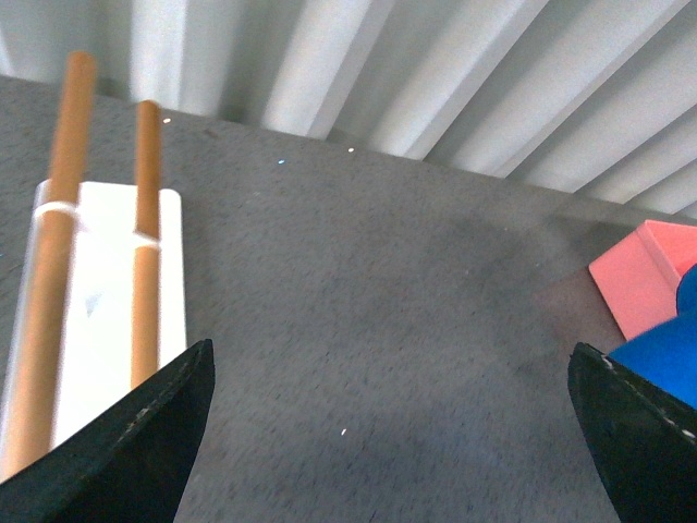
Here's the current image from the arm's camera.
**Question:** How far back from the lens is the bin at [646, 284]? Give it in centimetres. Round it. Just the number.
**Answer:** 58

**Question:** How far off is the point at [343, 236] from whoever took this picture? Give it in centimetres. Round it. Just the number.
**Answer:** 48

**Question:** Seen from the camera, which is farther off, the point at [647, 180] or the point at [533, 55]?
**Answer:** point at [647, 180]

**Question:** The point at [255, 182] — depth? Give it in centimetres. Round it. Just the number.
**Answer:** 47

